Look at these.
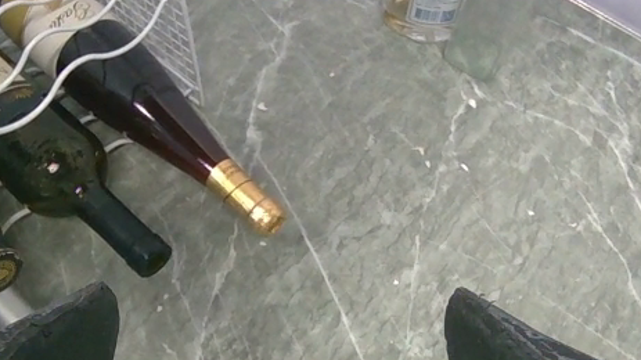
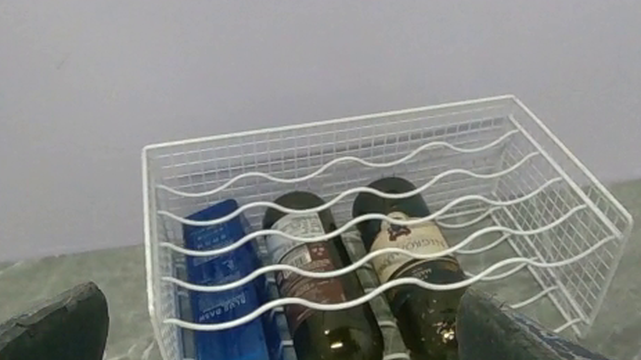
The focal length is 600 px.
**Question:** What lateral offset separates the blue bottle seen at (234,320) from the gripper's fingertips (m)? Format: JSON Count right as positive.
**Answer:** {"right_m": -0.048}

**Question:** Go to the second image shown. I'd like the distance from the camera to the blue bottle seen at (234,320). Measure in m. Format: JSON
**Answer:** {"value_m": 0.448}

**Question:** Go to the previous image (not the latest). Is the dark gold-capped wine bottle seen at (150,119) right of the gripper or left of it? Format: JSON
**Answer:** {"value": "left"}

